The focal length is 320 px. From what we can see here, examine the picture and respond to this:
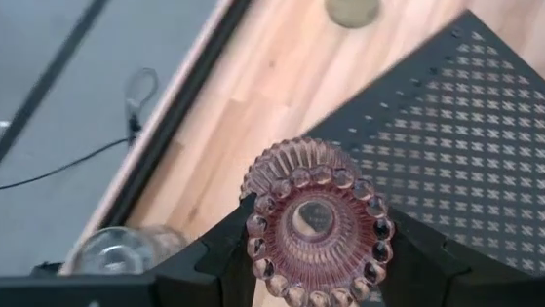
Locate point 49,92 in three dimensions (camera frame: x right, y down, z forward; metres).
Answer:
(-0.935, -0.257, 1.362)

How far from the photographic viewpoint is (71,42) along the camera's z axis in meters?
1.404

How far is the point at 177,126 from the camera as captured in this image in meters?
0.389

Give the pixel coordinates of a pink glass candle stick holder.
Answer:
(315,225)

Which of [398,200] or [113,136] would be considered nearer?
[398,200]

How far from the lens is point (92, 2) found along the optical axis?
144.0 cm

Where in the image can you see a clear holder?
(123,250)

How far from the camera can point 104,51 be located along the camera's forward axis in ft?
4.515

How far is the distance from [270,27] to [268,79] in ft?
0.238

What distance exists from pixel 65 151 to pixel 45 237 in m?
0.337

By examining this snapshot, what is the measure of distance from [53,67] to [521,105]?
1646 millimetres

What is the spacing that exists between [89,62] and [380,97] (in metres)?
1.463

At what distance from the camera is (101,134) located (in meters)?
1.294

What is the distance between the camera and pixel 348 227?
8.3 centimetres

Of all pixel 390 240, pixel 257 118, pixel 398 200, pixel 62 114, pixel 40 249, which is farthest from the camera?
pixel 62 114

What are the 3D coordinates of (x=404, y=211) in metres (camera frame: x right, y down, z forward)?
(0.093, 0.041, 0.218)

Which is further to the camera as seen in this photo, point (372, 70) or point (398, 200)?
point (372, 70)

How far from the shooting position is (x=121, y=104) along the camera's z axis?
1.313m

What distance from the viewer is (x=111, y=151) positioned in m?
1.275
